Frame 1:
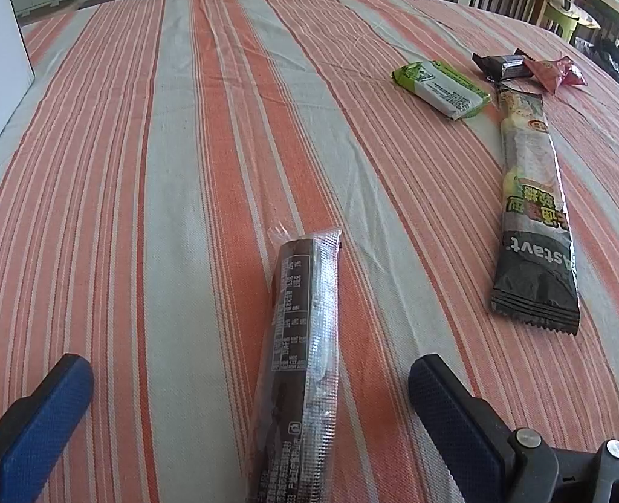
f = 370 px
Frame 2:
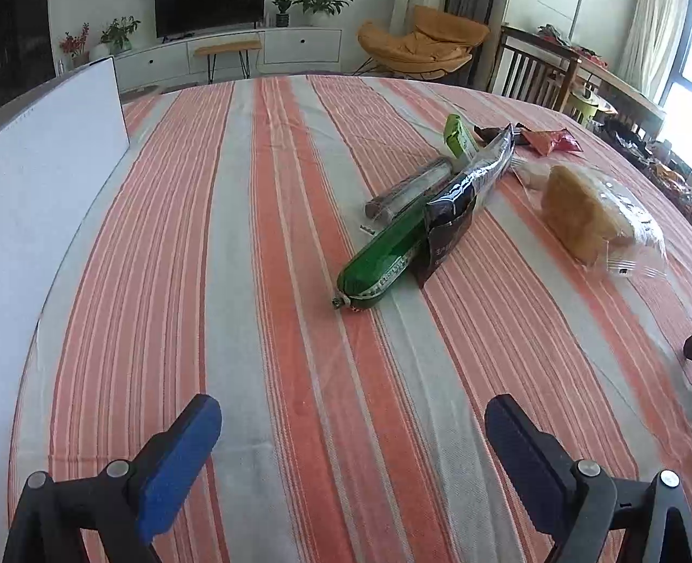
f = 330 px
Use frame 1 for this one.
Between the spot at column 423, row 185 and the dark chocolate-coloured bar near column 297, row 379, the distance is 118 millimetres.
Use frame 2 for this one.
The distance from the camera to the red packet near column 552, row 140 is 328 millimetres.
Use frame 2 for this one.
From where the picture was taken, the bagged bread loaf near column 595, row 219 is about 181 millimetres away.
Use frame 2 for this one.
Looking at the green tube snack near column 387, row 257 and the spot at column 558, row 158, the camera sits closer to the green tube snack near column 387, row 257.
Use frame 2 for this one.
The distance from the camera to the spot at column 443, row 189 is 174 millimetres.
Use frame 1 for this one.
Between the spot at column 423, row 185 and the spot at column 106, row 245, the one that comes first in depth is the spot at column 106, row 245.
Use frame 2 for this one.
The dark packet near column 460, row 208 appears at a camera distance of 174 millimetres.
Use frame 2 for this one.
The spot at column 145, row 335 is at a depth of 140 millimetres.
